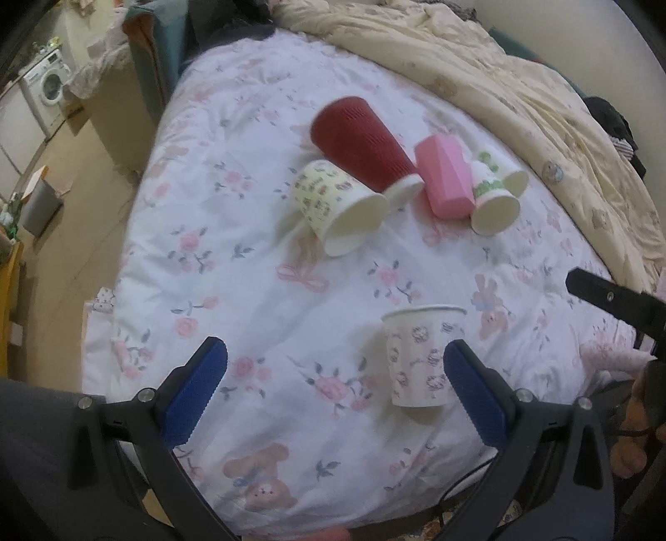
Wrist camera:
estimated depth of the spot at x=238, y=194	255 mm
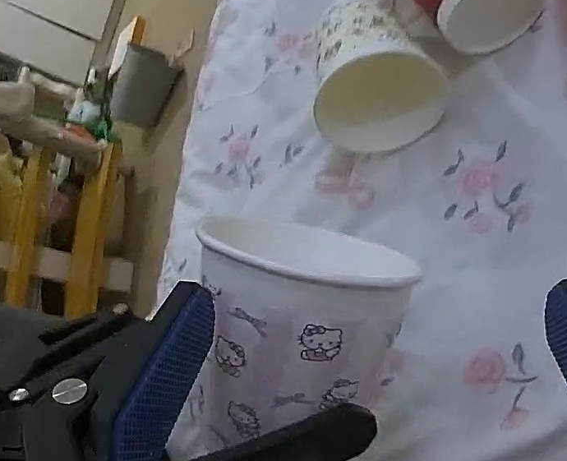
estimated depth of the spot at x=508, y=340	213 mm
